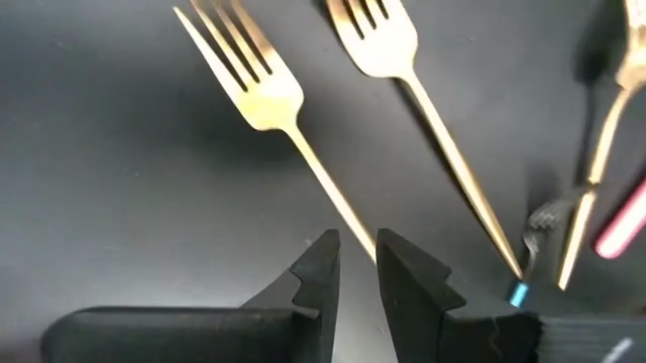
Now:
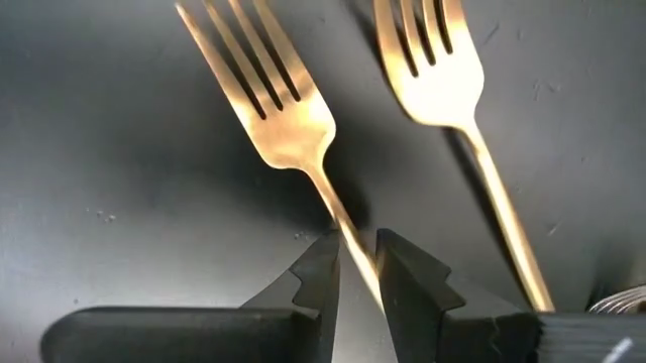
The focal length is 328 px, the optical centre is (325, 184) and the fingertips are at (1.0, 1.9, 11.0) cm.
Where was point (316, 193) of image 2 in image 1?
[295, 147]
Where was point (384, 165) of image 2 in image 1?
[345, 117]
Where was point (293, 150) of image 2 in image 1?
[272, 114]
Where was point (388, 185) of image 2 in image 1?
[351, 133]
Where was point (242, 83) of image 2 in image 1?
[226, 64]
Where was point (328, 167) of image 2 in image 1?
[301, 126]
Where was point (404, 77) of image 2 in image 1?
[353, 39]
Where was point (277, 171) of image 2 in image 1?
[261, 133]
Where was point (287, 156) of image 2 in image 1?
[268, 120]
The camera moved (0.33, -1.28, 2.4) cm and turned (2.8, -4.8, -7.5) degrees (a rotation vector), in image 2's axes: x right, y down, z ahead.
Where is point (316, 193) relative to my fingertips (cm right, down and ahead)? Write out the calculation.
In image 1: (295, 147)
Lens distortion: small
With the camera's turn undone = (295, 147) rotated by (-2.8, 4.8, 7.5) degrees = (327, 161)
Parallax in y = 161 − 193 = -32 px
Pixels from centre = 161 − 184 = -23 px
Depth = (focal length × move down − pixels from centre × move ahead) ÷ parallax = (328 × (-1.28) − (-23) × 2.4) ÷ (-32) = (-419.84 − (-55.2)) ÷ (-32) = -364.64 ÷ (-32) = 11.4 cm
Right of the camera = (x − centre x) × depth ÷ focal length = (316 − 325) × 11.4 ÷ 328 = -0.3 cm
Down from the camera = (y − centre y) × depth ÷ focal length = (193 − 184) × 11.4 ÷ 328 = 0.3 cm
From the fingertips = (right, down, depth) − fingertips = (-0.3, 0.3, 11.4) − (1.0, 1.9, 11.0) = (-1.3, -1.6, 0.4) cm
If I closed now, would that point be between the fingertips? maybe
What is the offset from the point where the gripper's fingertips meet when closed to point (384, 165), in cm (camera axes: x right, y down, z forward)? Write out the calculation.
In image 1: (345, 117)
Lens distortion: small
With the camera's turn undone = (345, 117) rotated by (-2.8, 4.8, 7.5) degrees = (380, 138)
Parallax in y = 138 − 165 = -27 px
Pixels from centre = 138 − 184 = -46 px
Depth = (focal length × move down − pixels from centre × move ahead) ÷ parallax = (328 × (-1.28) − (-46) × 2.4) ÷ (-27) = (-419.84 − (-110.4)) ÷ (-27) = -309.44 ÷ (-27) = 11.5 cm
Right of the camera = (x − centre x) × depth ÷ focal length = (384 − 325) × 11.5 ÷ 328 = 2.1 cm
Down from the camera = (y − centre y) × depth ÷ focal length = (165 − 184) × 11.5 ÷ 328 = -0.7 cm
From the fingertips = (right, down, depth) − fingertips = (2.1, -0.7, 11.5) − (1.0, 1.9, 11.0) = (1.1, -2.6, 0.5) cm
If I closed now, would that point be between the fingertips? no
